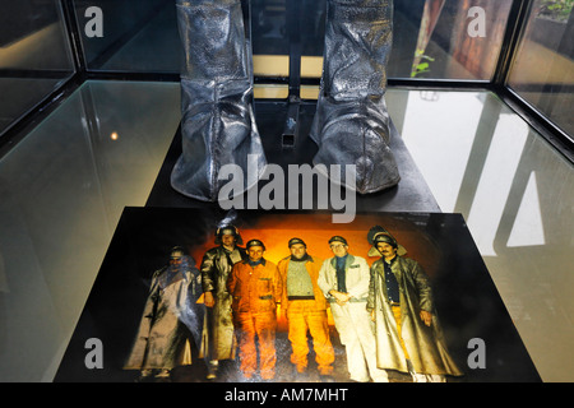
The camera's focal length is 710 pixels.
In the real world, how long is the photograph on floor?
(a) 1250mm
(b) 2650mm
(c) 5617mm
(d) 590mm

(d) 590mm

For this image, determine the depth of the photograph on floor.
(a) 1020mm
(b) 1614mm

(a) 1020mm

